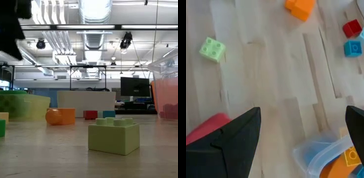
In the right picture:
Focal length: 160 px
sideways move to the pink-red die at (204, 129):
left: 122 mm
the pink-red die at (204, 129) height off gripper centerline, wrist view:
down: 65 mm
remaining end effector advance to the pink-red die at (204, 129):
75 mm
